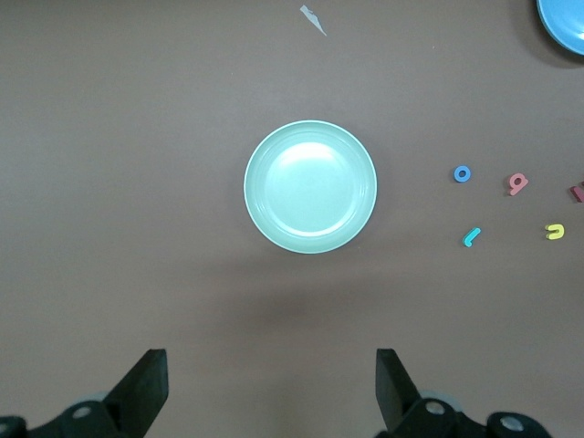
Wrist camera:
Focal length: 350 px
Prompt: What's the z-distance of point (x=192, y=46) from the camera? Give it in cm.
Response: 52

Prompt: I'd like to know the distance between the green plate at (x=310, y=186) and point (x=523, y=194). Give it in cm.
Response: 33

Prompt: Tell me how far into the scene the green plate at (x=310, y=186) sits, measured from the camera. Give it in cm.
Response: 55

Prompt: How much distance lies between point (x=347, y=22) and point (x=430, y=81), point to point? Give it in cm.
Response: 15

Prompt: how far away is point (x=523, y=194) from the camera in this shot
Give it in cm.
Response: 55

Prompt: Is the separation between point (x=316, y=266) and the camera under 95 centimetres?
Response: yes

Prompt: depth from camera for point (x=347, y=22)
Give it in cm.
Response: 52

Prompt: Checking: how far is point (x=304, y=349) from my camera right now? Give it in cm.
Response: 59

